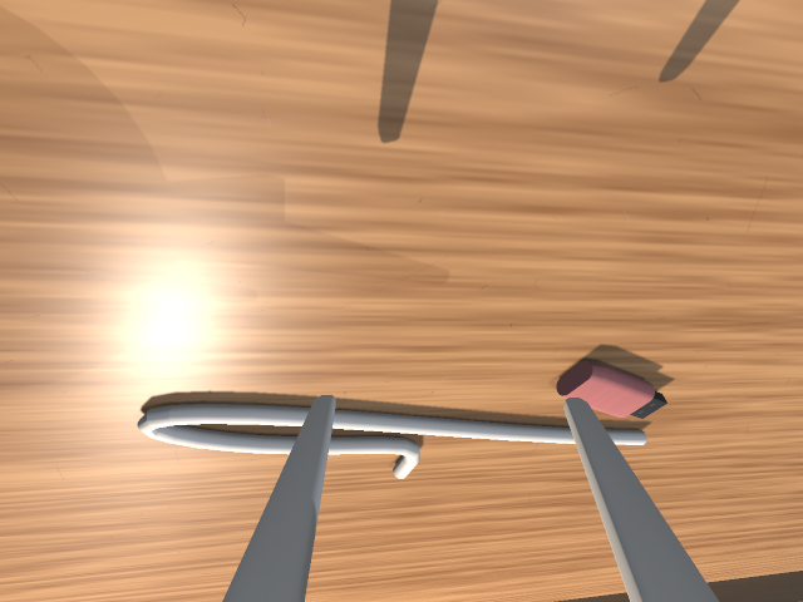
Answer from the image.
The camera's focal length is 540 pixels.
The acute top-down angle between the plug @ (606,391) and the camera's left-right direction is 35 degrees.
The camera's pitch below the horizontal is 43 degrees.
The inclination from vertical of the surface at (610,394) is 90 degrees.
